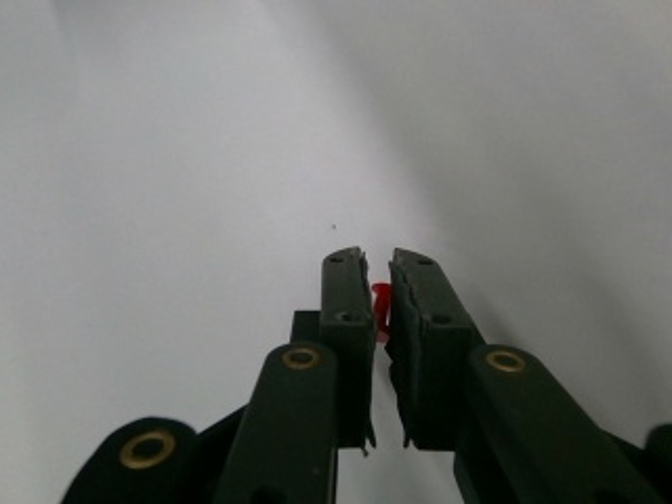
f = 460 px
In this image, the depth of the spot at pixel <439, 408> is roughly 2.9 inches.
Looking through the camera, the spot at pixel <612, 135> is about 5.2 inches away.
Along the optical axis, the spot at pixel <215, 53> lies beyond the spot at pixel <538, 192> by 1.3 inches.
